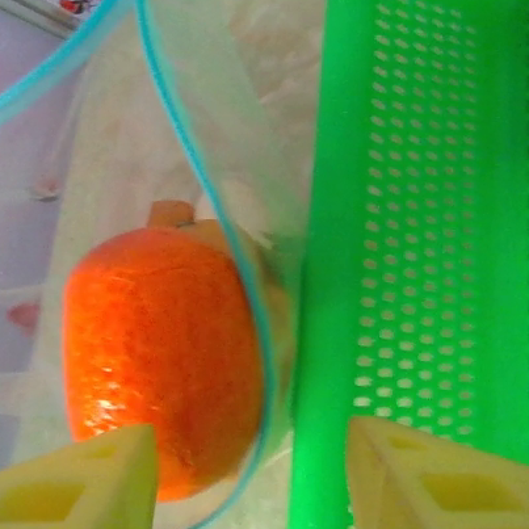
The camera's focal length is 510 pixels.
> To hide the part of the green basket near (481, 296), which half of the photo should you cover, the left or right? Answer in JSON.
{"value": "right"}
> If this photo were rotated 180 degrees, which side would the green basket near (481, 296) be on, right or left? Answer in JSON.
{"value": "left"}
